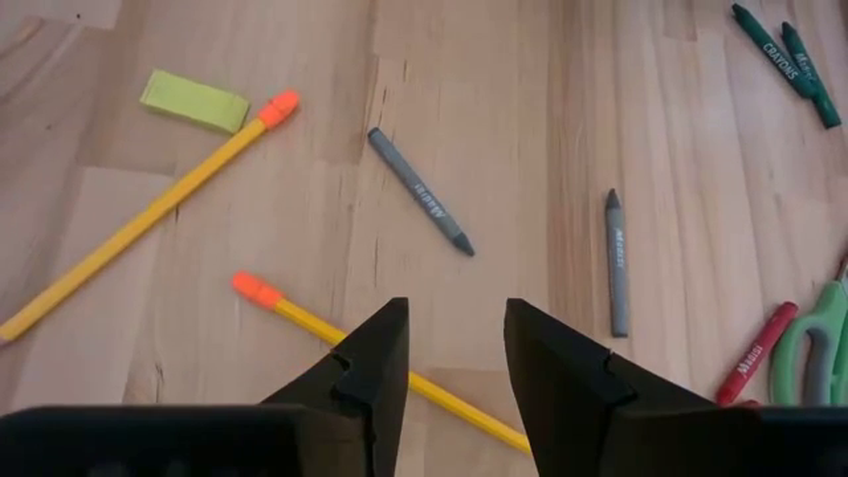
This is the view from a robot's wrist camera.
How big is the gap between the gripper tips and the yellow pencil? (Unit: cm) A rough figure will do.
12 cm
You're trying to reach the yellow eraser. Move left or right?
left
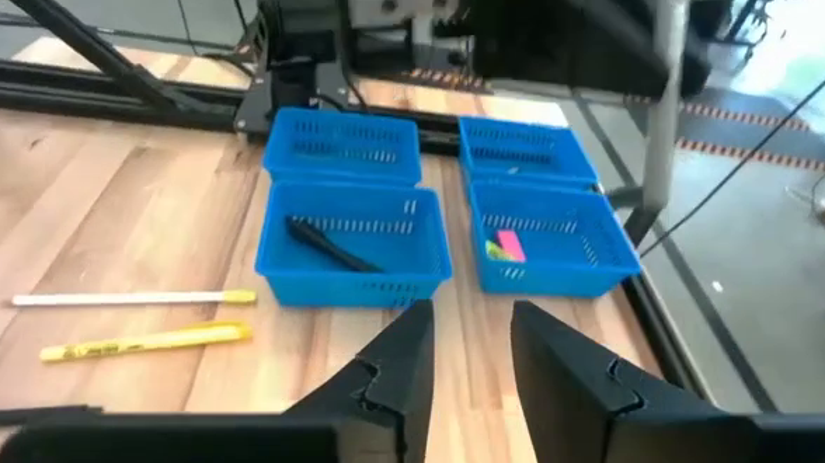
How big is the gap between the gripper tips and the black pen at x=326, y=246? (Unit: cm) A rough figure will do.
33 cm
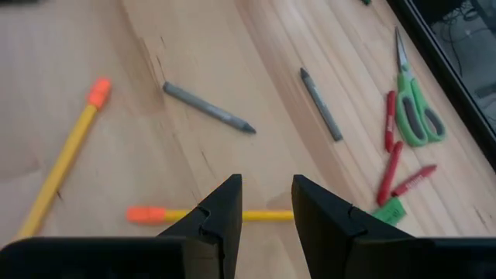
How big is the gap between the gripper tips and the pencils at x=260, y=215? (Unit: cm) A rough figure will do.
10 cm
